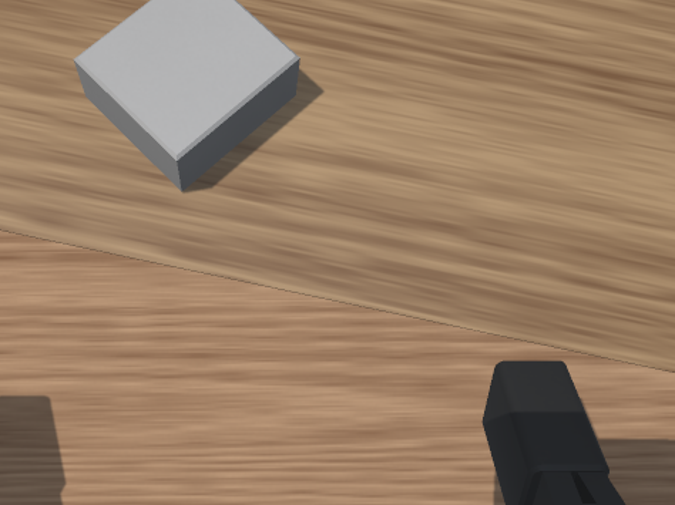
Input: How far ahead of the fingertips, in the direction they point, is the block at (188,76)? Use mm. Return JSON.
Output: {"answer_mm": 63}
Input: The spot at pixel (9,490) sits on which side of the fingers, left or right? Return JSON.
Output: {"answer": "left"}
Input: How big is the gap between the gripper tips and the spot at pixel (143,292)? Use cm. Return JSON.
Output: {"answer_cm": 4.4}
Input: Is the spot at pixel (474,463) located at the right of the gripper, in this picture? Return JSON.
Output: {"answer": true}
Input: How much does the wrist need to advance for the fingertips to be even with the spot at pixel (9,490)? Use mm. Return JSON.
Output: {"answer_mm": 10}
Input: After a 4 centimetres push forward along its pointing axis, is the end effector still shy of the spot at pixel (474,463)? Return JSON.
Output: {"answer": false}
